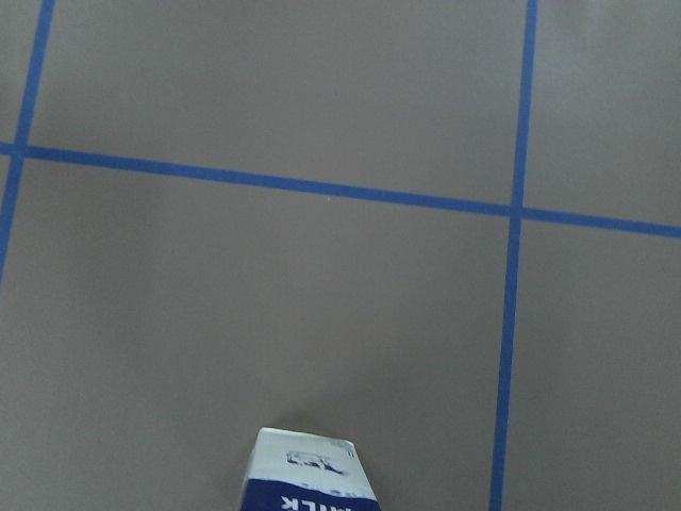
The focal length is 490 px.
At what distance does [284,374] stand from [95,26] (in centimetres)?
31.3

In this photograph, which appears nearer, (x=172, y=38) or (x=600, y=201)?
(x=172, y=38)

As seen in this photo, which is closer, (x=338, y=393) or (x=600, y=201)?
(x=338, y=393)

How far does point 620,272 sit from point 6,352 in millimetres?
494

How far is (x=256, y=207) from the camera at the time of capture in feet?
1.290

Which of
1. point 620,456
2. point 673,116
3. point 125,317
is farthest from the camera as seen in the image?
point 673,116

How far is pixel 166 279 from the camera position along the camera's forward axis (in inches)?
15.04

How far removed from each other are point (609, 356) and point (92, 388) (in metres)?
0.414

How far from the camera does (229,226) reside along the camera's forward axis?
39.0 cm

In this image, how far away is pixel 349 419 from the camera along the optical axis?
1.275 feet

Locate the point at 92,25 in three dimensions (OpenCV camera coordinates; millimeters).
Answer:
(-197, -185, 390)

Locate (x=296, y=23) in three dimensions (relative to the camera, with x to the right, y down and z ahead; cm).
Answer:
(-3.7, -19.3, 40.8)

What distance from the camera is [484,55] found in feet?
1.388

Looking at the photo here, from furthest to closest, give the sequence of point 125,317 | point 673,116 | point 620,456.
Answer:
1. point 673,116
2. point 620,456
3. point 125,317

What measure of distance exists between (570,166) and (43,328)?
1.455ft

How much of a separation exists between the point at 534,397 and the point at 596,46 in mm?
310

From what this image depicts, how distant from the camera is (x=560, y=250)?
41.7 cm

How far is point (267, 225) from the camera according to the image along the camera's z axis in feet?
1.289

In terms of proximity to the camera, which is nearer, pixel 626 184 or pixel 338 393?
pixel 338 393

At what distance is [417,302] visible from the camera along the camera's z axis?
40.1 cm

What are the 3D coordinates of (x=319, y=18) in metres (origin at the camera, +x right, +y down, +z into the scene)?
(-0.018, -0.199, 0.410)

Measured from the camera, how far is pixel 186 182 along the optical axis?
38.9cm

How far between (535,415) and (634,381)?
0.092m
